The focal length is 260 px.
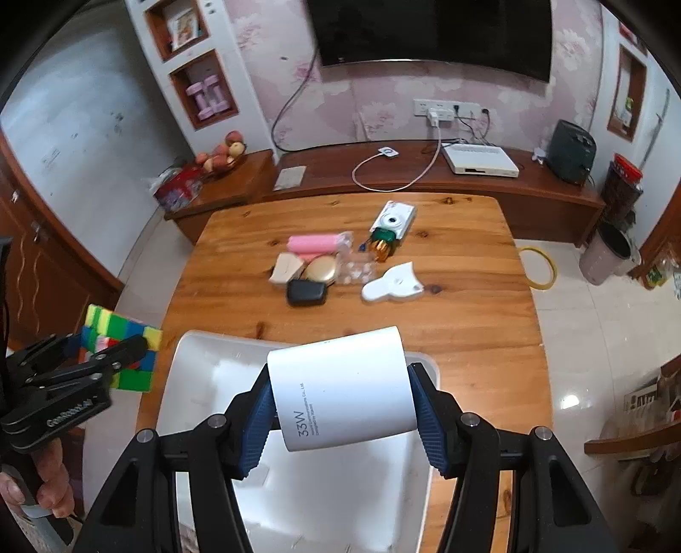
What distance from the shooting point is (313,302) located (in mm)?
377

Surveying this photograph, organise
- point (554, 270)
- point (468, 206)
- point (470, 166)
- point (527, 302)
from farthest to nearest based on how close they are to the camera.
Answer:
1. point (554, 270)
2. point (470, 166)
3. point (468, 206)
4. point (527, 302)

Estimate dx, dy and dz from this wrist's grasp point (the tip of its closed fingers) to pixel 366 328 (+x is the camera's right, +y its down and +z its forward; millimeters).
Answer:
(29, 1, 226)

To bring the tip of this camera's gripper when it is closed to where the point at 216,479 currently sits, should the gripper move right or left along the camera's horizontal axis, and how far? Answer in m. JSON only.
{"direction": "left", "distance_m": 0.032}

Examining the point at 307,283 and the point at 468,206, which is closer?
the point at 307,283

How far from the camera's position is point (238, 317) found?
1.302 ft

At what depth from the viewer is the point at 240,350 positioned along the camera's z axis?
29.5cm

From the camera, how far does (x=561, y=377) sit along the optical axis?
2.606 ft

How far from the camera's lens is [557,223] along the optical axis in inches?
38.68

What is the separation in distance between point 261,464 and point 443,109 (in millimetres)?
1413

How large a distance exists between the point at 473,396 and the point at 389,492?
0.508ft

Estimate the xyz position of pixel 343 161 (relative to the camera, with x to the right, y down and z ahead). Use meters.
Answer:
(-0.005, -0.643, 1.097)

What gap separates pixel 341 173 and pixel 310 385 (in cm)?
111.0

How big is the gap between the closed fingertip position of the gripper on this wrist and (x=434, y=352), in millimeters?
228

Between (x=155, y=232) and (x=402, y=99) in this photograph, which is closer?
(x=402, y=99)

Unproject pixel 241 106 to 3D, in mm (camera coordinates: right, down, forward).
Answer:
(-476, -893, 900)

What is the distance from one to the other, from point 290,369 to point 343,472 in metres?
0.241

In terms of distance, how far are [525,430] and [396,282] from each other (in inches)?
10.77

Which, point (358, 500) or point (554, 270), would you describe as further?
point (554, 270)

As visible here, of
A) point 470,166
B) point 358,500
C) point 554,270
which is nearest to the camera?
point 358,500

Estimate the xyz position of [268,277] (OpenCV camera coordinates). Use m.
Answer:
(-0.127, -0.038, 0.428)

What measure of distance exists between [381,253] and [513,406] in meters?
0.287

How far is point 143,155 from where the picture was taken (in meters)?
1.503

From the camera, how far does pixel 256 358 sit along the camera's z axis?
309 millimetres

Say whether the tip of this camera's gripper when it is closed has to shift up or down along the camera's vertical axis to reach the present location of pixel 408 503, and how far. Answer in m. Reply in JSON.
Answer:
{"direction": "down", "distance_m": 0.192}

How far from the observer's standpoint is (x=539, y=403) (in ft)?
0.840

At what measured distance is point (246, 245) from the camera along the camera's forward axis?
480mm
